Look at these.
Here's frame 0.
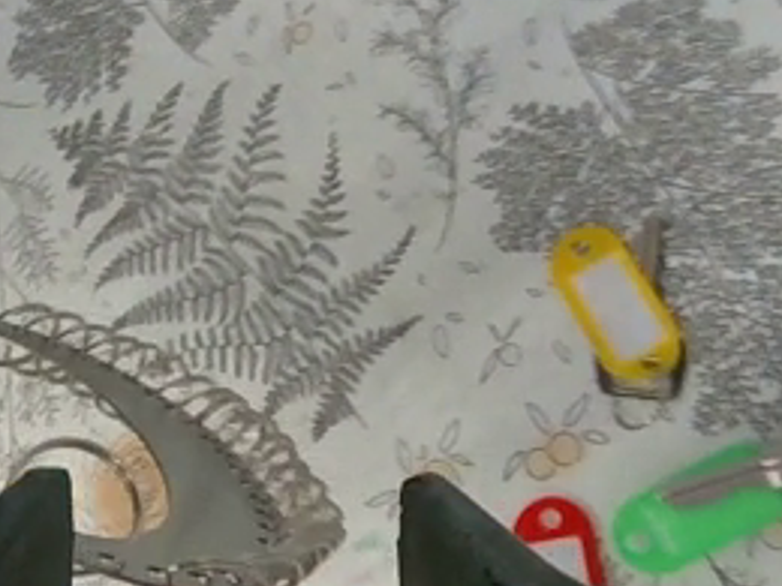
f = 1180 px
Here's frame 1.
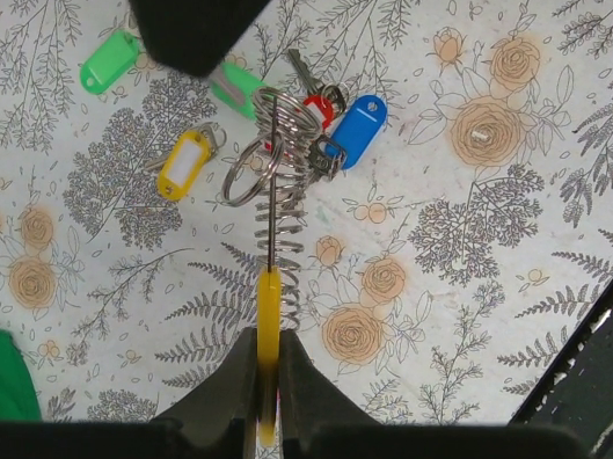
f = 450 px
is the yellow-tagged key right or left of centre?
left
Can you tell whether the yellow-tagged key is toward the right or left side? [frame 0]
right
